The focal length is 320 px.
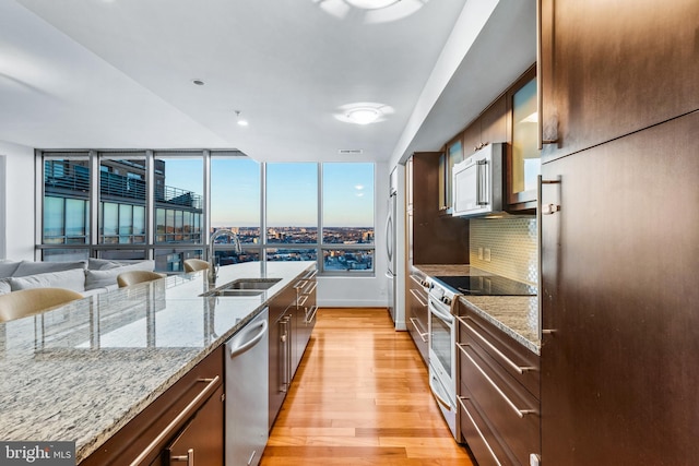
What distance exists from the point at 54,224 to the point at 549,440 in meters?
7.71

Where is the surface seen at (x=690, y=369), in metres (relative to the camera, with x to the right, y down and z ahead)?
(0.59, 0.23, 0.55)

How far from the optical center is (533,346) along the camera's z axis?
3.56ft

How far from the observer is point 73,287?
340 cm

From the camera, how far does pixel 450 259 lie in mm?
3572

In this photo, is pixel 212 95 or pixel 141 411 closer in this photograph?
pixel 141 411

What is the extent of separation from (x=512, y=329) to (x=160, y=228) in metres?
6.13

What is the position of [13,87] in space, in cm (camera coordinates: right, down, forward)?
(-328, -142, 316)

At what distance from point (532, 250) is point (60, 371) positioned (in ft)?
8.16

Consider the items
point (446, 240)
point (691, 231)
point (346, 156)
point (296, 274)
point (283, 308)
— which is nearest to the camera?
point (691, 231)

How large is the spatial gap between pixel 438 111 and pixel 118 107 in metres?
3.54

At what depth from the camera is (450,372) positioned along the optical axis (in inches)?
79.4

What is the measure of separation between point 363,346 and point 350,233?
8.17ft

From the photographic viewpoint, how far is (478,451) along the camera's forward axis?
65.2 inches

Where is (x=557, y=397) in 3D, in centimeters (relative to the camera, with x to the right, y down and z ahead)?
(62, 49, 96)

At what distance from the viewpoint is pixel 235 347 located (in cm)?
131

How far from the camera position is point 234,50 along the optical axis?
203 centimetres

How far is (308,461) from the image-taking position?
1829 mm

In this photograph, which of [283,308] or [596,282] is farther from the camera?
[283,308]

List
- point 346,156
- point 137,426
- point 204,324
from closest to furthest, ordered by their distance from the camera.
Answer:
point 137,426, point 204,324, point 346,156

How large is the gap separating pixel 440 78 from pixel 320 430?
2.41 meters

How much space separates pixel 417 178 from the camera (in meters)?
3.69

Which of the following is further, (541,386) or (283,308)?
(283,308)
